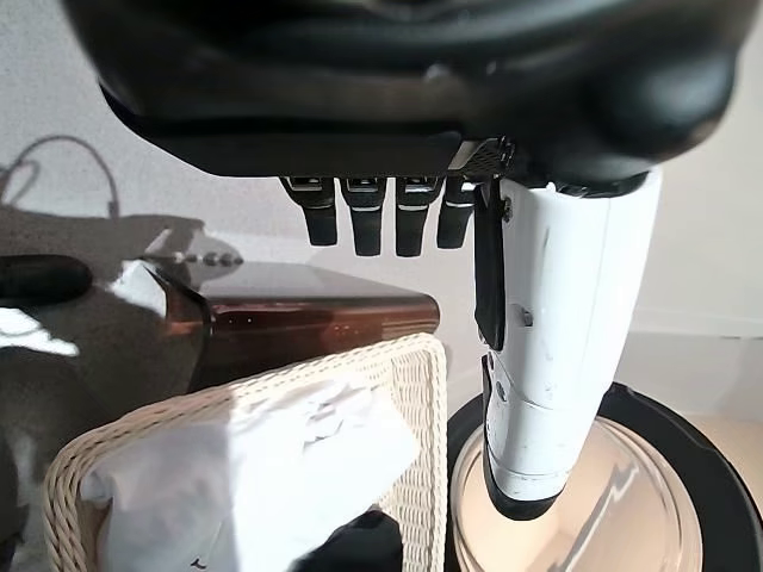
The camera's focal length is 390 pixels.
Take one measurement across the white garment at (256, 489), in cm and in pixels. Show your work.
Physical span ~ 25.1 cm
Edges: (100, 535), (415, 443)
Span in pixels = sqrt((415 - 100)**2 + (535 - 443)**2) = 328 px
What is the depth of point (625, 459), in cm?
43.7
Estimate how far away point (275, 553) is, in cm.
28.6
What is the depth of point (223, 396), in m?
0.262
